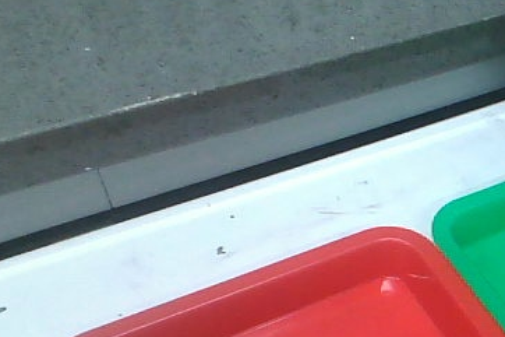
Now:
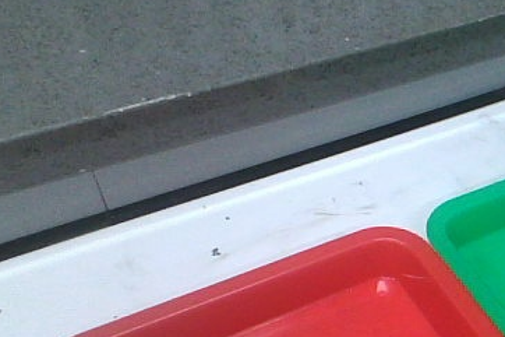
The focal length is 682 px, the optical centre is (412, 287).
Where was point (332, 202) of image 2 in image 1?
[337, 200]
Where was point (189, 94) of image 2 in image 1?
[194, 93]
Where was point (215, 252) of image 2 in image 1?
[220, 251]
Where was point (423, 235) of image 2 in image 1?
[428, 235]
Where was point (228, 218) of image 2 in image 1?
[232, 217]
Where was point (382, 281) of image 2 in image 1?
[387, 281]
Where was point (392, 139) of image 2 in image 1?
[398, 137]
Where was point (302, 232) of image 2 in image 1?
[306, 231]
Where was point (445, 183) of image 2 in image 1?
[450, 183]
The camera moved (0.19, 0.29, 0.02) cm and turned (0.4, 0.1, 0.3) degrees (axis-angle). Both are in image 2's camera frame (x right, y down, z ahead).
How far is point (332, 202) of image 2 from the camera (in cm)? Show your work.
Same point in image 1: (337, 200)
Lens distortion: small
With the camera's turn undone = (337, 200) rotated by (-0.4, -0.1, -0.3) degrees = (335, 205)
Disparity in x = 335 - 332 = 3 px, too small to triangulate
Depth ≈ 53.9 cm
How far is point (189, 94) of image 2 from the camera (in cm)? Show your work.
Same point in image 1: (194, 93)
Lens distortion: small
With the camera's turn undone = (194, 93) rotated by (-0.4, -0.1, -0.3) degrees = (192, 99)
Disparity in y = 99 - 94 = 5 px, too small to triangulate
Depth ≈ 46.5 cm
